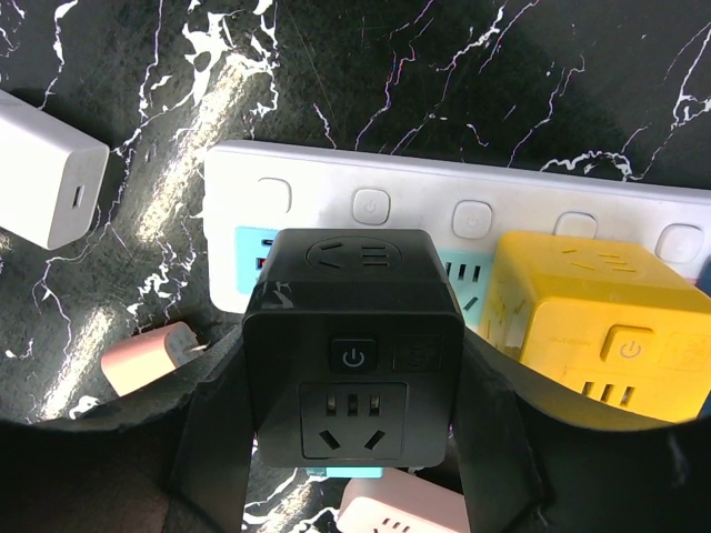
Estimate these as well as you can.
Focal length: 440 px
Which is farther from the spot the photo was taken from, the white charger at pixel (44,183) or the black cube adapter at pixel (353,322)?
Between the black cube adapter at pixel (353,322) and the white charger at pixel (44,183), the one that lies farther from the camera is the white charger.
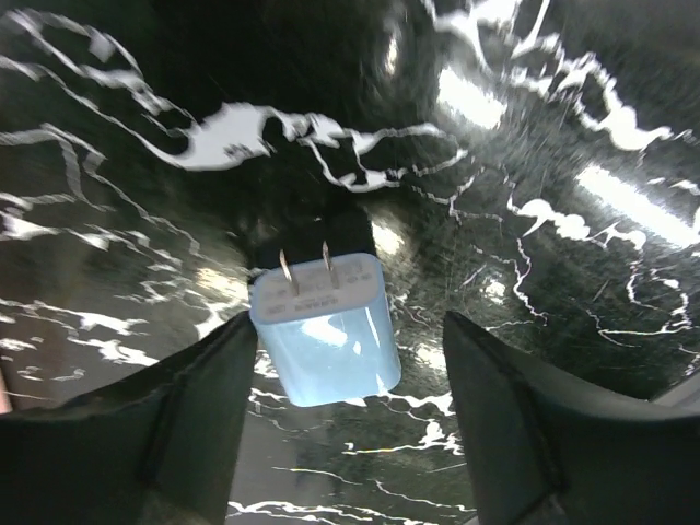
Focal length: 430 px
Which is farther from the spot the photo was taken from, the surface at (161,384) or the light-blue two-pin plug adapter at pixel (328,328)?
Between the light-blue two-pin plug adapter at pixel (328,328) and the surface at (161,384), the one that lies farther from the camera is the light-blue two-pin plug adapter at pixel (328,328).
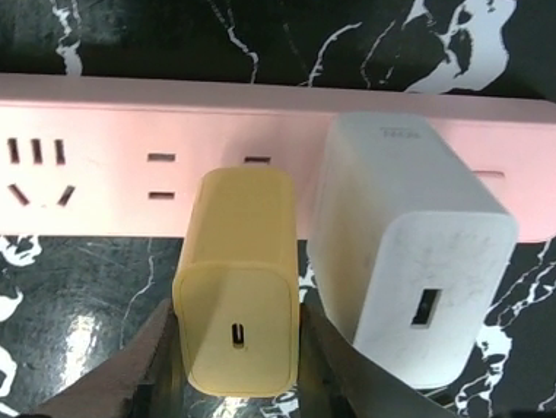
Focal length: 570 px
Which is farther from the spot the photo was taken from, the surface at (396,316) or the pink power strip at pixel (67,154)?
Between the pink power strip at pixel (67,154) and the surface at (396,316), the one that lies farther from the camera is the pink power strip at pixel (67,154).
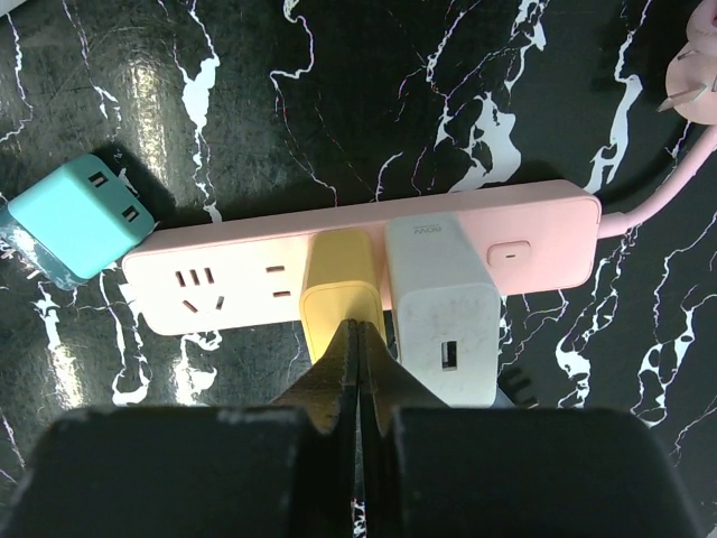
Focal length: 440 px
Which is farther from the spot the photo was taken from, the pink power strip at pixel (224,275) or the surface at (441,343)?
Between the surface at (441,343) and the pink power strip at pixel (224,275), the one that lies farther from the camera is the pink power strip at pixel (224,275).
